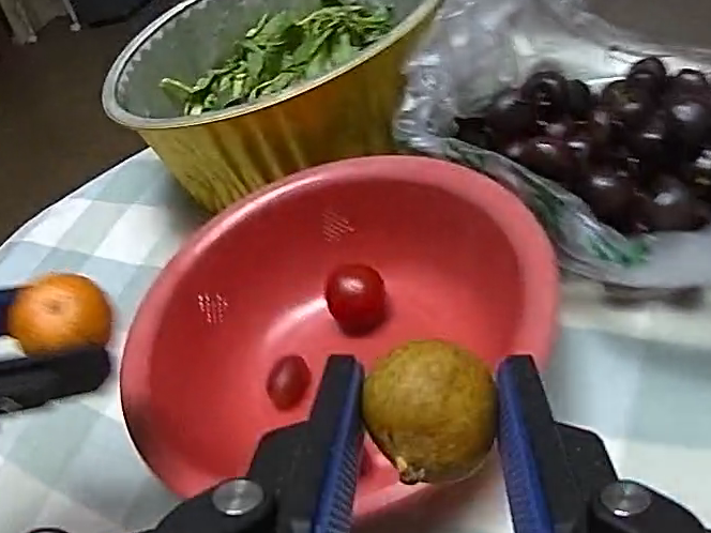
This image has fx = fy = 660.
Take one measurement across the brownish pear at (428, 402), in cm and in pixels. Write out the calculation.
True span ≈ 2.6 cm
Endpoints: (428, 338), (428, 483)
Span in pixels = 483 - 338 = 145 px
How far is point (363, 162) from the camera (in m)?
0.334
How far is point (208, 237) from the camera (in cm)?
32.1
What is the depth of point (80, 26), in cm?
244.7
